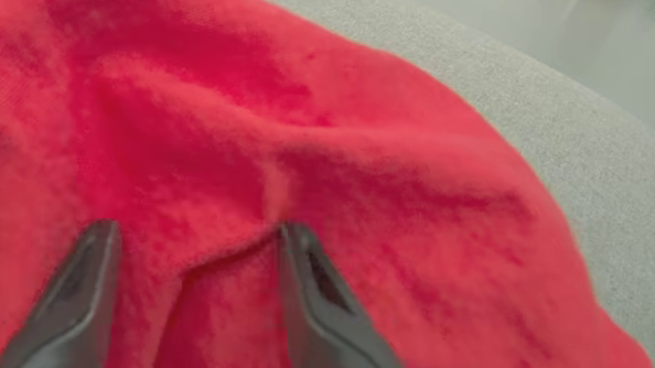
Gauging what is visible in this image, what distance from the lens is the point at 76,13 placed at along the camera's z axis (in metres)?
0.085

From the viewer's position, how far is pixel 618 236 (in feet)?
1.180

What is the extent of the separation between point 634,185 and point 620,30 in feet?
5.707

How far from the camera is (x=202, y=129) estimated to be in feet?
0.312

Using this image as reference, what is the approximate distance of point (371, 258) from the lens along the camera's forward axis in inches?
4.08

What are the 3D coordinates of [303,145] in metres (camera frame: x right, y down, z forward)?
(-0.004, -0.007, 0.097)

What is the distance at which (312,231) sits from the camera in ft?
0.322

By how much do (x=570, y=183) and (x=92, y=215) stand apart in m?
0.340

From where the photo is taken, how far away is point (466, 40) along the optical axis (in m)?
0.495

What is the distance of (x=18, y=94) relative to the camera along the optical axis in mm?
79

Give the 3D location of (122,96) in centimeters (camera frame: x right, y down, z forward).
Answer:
(-3.5, -1.6, 9.0)

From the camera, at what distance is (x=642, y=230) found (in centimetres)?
37.8

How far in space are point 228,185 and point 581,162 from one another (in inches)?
13.88

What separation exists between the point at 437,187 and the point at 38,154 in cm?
6.9

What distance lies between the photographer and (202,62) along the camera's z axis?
97 mm

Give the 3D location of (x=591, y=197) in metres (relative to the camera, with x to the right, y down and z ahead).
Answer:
(0.156, 0.009, 0.375)

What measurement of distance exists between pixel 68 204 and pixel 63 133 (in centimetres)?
1.3

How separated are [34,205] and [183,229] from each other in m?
0.027
